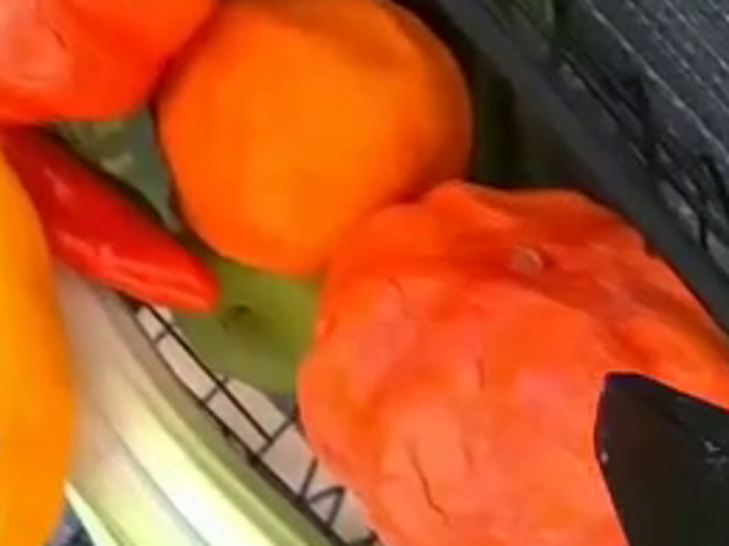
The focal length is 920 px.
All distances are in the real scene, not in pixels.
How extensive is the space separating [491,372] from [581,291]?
0.89 inches

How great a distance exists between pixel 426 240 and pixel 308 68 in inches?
1.77

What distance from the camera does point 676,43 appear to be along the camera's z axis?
0.834 feet

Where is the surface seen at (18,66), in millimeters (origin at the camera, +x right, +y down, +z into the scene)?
(-69, -41, 172)

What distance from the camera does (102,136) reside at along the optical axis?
0.21m

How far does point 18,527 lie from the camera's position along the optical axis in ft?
0.61

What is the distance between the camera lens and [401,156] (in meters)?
0.20

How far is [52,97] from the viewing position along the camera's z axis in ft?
0.59

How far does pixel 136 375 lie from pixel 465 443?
82mm

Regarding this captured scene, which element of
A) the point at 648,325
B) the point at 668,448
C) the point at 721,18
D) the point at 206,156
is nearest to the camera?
the point at 668,448

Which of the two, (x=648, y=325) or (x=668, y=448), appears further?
(x=648, y=325)

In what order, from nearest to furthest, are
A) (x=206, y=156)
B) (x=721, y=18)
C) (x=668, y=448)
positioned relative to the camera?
(x=668, y=448)
(x=206, y=156)
(x=721, y=18)

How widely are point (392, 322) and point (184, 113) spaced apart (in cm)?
6.7

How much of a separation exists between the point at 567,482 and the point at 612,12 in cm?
14.1

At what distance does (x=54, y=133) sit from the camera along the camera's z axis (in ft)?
0.69

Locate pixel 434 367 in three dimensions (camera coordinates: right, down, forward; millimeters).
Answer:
(12, 17, 174)

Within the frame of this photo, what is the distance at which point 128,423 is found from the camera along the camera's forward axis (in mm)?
207

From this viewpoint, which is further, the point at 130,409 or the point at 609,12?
the point at 609,12

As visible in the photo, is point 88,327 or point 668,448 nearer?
point 668,448

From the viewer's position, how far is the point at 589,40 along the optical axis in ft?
0.86

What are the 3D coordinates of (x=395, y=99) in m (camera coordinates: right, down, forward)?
(0.006, -0.037, 0.199)

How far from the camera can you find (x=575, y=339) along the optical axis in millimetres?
169
